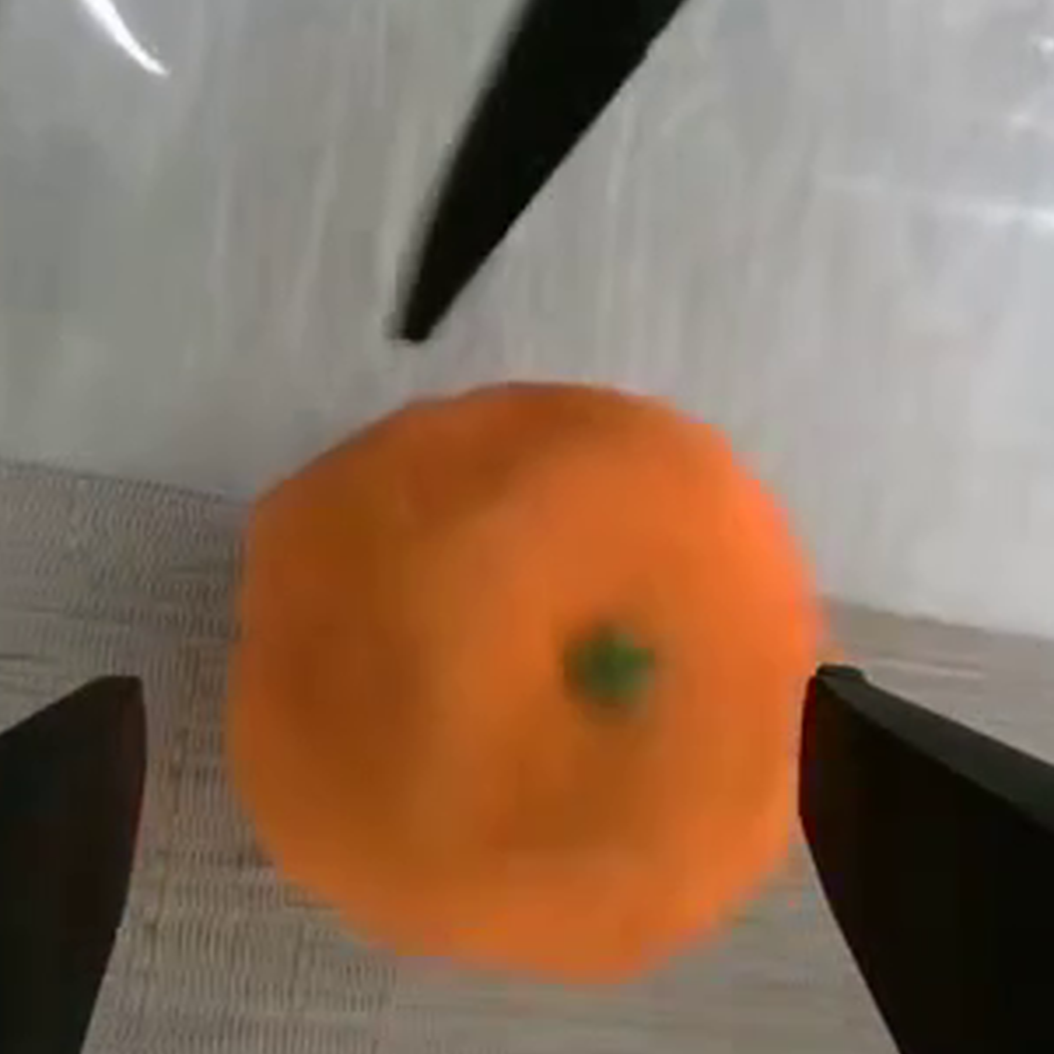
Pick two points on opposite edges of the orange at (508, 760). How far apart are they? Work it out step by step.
True size ≈ 6.7 cm
Edges: (480, 965), (562, 386)
Size in pixels = √((562 − 480)² + (965 − 386)²) = 585 px
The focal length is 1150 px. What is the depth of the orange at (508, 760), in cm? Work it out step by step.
Distance = focal length × true size ÷ size in pixels = 1150 × 6.7 ÷ 585 = 13.2 cm
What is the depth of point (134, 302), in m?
0.17
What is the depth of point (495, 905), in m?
0.12
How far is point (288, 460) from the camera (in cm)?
17.3
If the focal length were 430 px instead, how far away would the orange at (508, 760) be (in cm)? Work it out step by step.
Distance = focal length × true size ÷ size in pixels = 430 × 6.7 ÷ 585 = 4.9 cm
